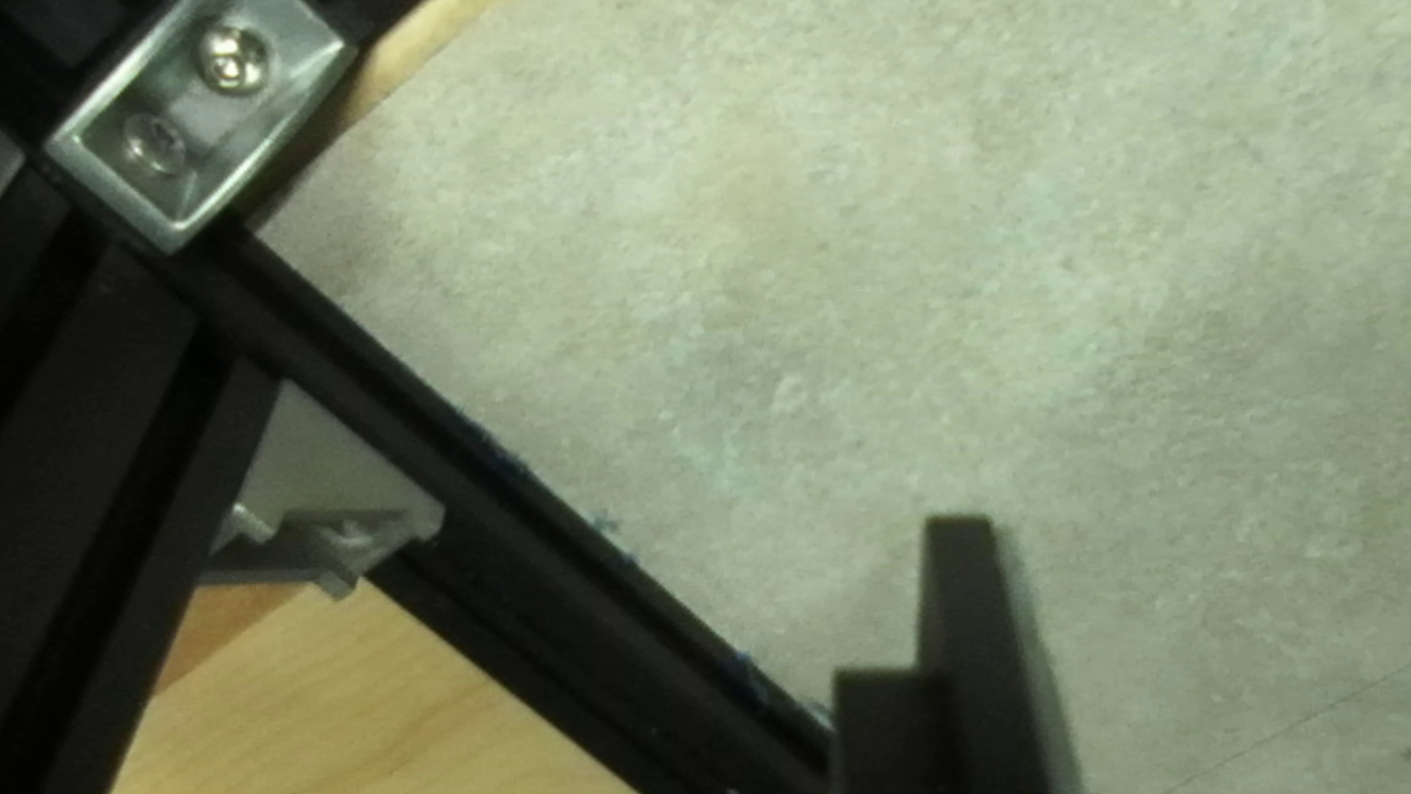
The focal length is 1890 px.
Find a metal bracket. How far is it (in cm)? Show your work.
Position in the image: (226, 76)
Edge pixels: (137, 39), (267, 160)
Size in pixels = √((267 - 137)² + (160 - 39)²) = 178 px
True size ≈ 2.0 cm
Depth = focal length × true size / size in pixels = 1890 × 2.0 / 178 = 21.2 cm
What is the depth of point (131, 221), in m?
0.227
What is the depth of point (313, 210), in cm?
24.7
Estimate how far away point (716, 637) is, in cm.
29.2
